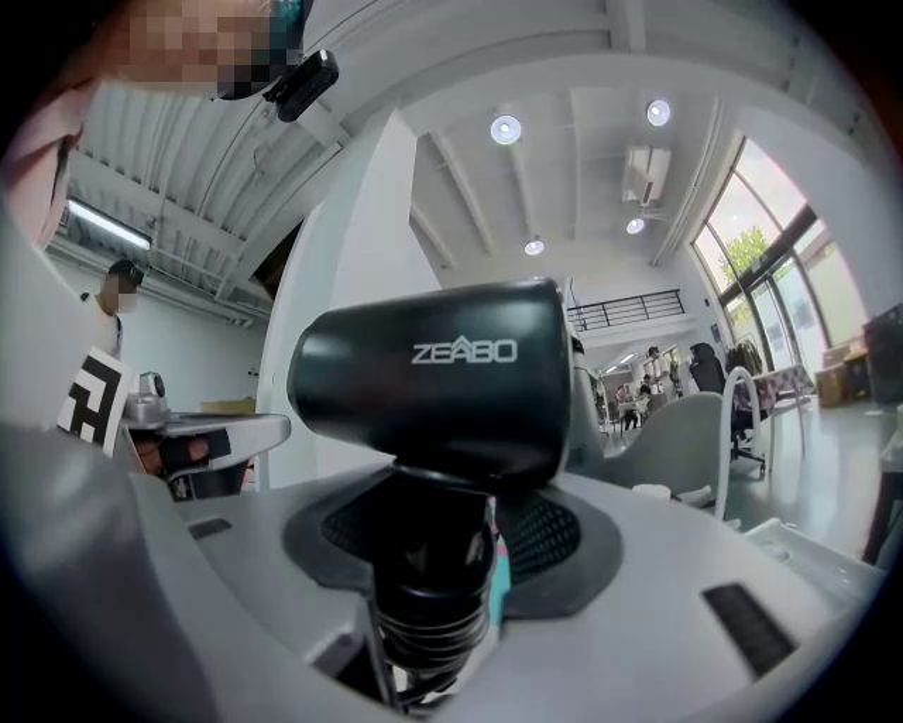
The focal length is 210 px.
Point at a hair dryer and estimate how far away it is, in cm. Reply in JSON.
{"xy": [439, 383], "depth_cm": 7.7}
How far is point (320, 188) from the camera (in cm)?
113.5
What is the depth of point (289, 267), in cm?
110.5
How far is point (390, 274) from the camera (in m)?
0.544
